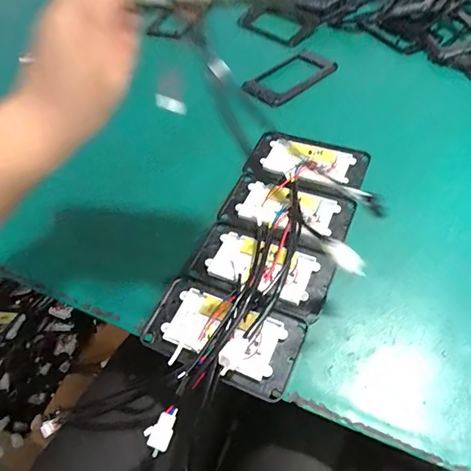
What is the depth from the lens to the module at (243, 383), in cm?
40.3
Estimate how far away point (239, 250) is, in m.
0.429
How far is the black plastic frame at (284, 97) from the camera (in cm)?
66.0
